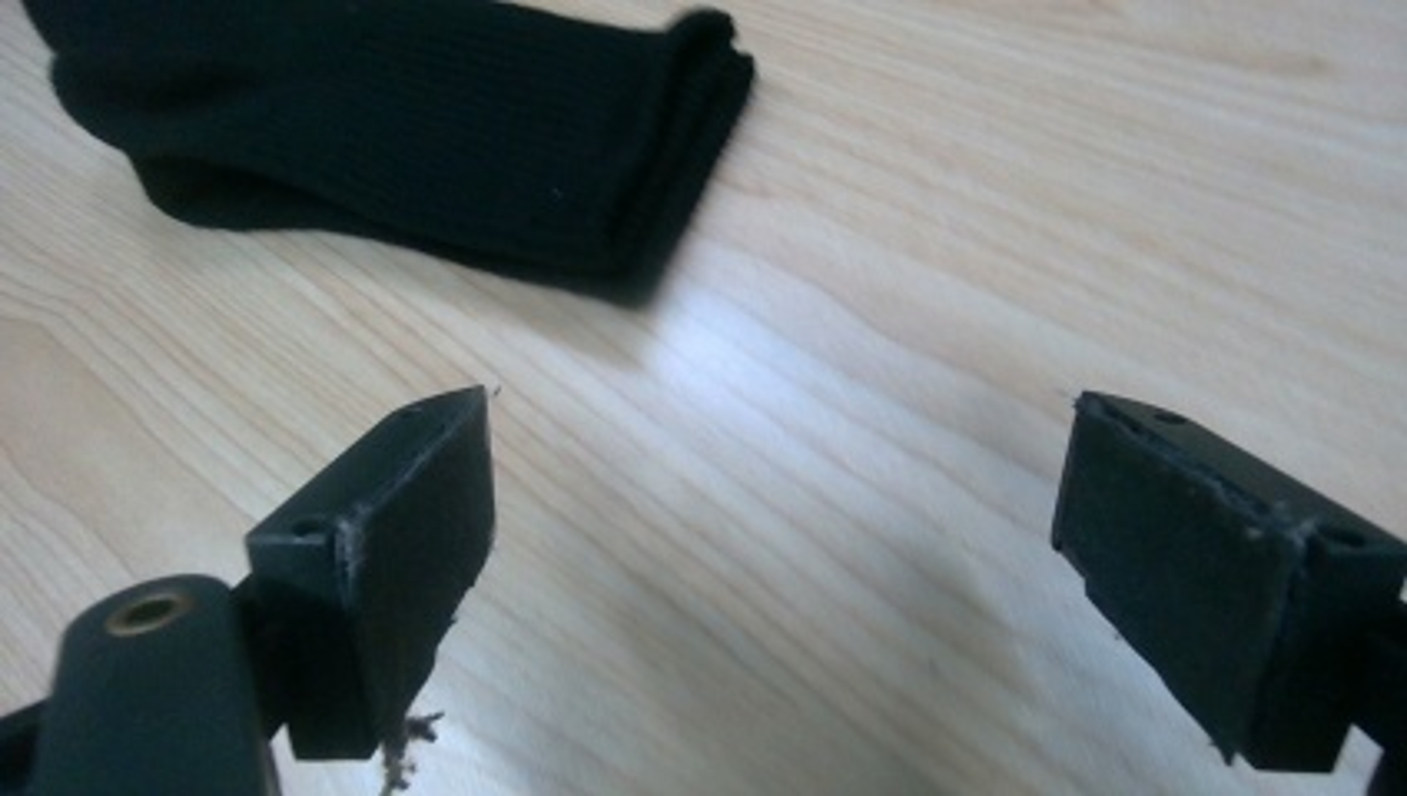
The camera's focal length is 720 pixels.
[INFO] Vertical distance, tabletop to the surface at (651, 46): 0.02 meters
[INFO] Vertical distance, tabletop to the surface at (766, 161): 0.00 meters
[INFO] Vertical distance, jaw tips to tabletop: 0.02 meters
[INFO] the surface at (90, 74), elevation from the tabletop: 0.02 meters
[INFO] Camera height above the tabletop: 0.12 meters
